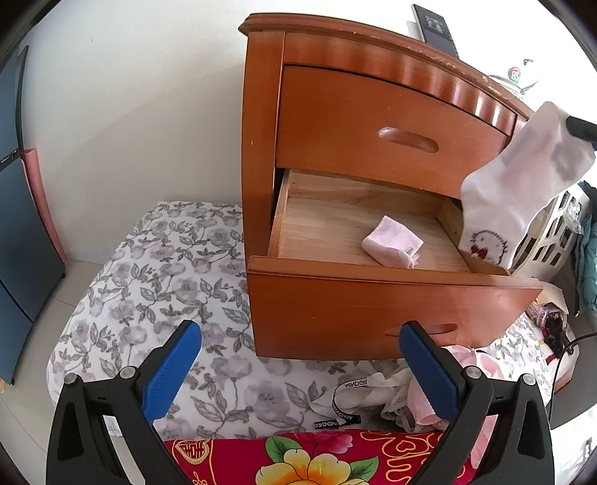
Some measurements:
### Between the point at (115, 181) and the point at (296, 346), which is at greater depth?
point at (115, 181)

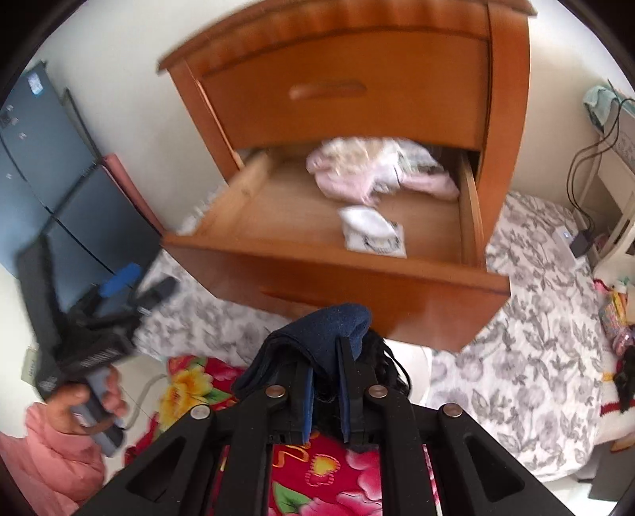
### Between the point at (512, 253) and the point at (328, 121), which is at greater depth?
point at (512, 253)

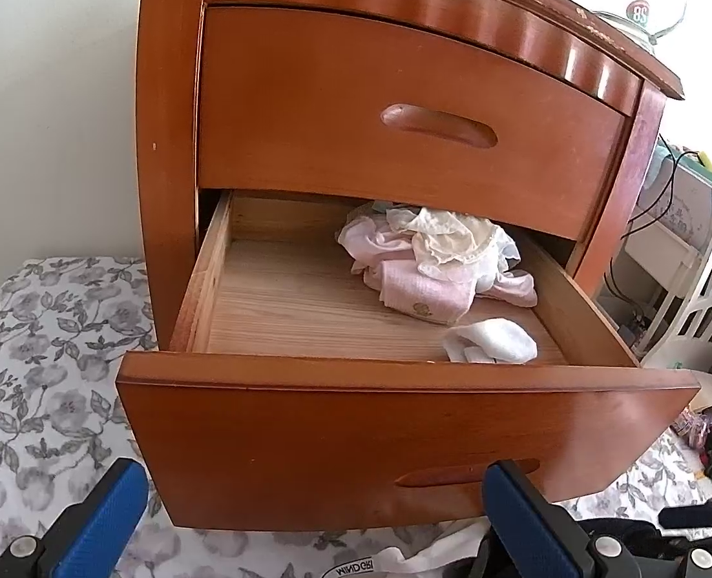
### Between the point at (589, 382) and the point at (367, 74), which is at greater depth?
point at (367, 74)

